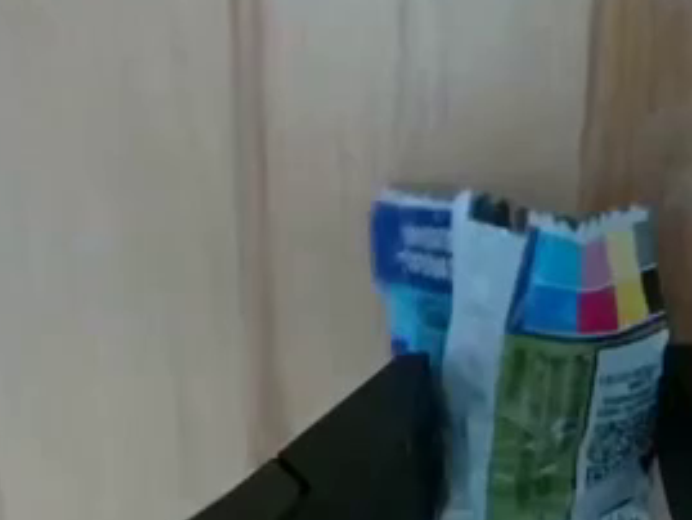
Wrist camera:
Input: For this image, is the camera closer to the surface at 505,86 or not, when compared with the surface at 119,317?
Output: yep
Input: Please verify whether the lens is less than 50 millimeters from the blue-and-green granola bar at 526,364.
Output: nope
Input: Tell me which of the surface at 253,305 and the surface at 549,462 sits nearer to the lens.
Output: the surface at 549,462
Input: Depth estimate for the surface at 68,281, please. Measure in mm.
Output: about 137 millimeters
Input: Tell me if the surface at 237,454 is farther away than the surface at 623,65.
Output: yep
